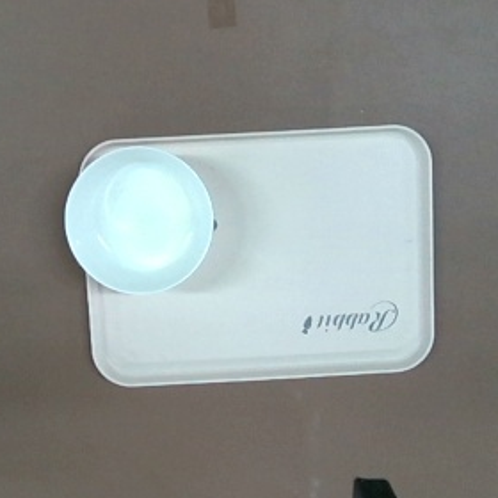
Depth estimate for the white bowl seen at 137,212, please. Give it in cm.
About 59.1 centimeters from the camera.
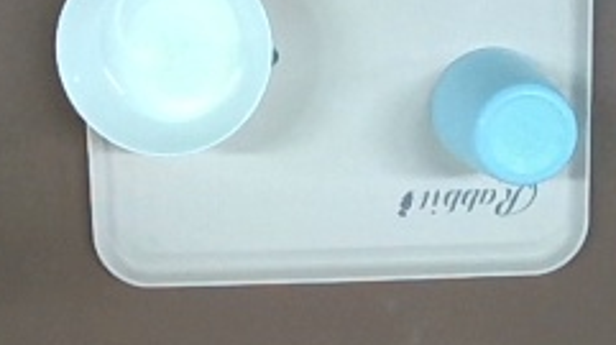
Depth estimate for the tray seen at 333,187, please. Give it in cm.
About 61.5 centimeters from the camera.
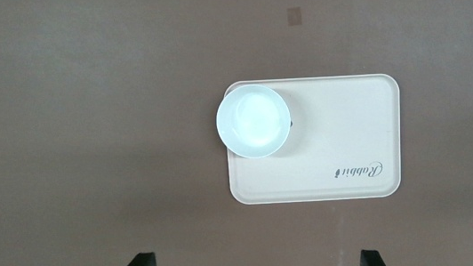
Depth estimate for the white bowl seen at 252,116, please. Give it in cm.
About 59.3 centimeters from the camera.
